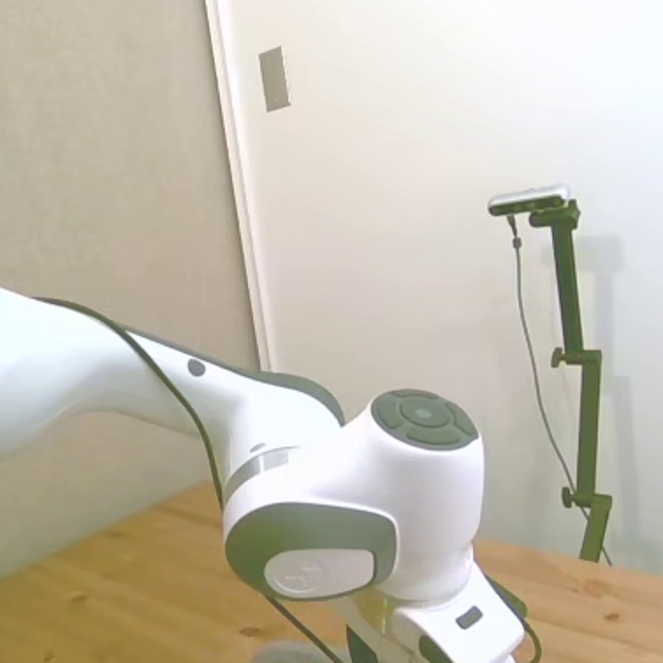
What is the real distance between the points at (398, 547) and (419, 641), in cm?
8.7
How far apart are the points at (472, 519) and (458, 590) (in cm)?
6.4
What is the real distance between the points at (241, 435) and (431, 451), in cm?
14.4
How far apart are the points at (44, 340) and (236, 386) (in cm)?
16.2
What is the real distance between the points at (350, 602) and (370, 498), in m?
0.195
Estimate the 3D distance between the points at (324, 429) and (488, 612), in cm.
17.3
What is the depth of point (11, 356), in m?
0.353
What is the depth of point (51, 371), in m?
0.377
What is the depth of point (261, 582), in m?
0.437
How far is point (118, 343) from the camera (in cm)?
44.8
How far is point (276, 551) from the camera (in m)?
0.416
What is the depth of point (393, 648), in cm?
55.5
